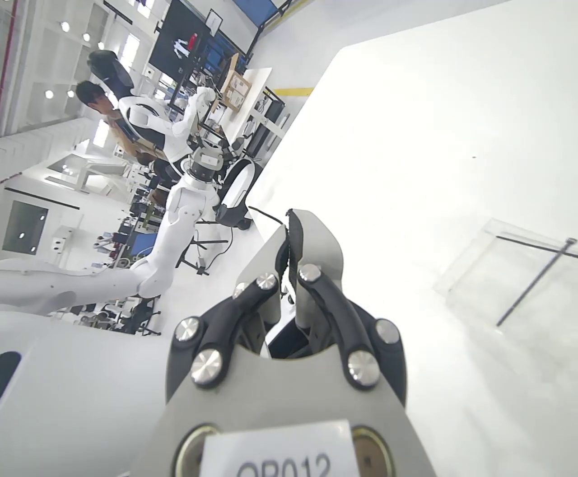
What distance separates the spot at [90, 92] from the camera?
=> Approximately 167.5cm
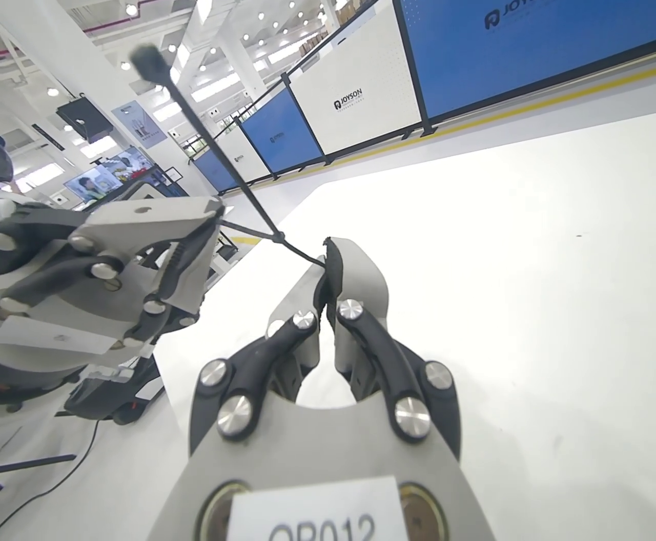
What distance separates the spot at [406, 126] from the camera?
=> Approximately 229.4cm
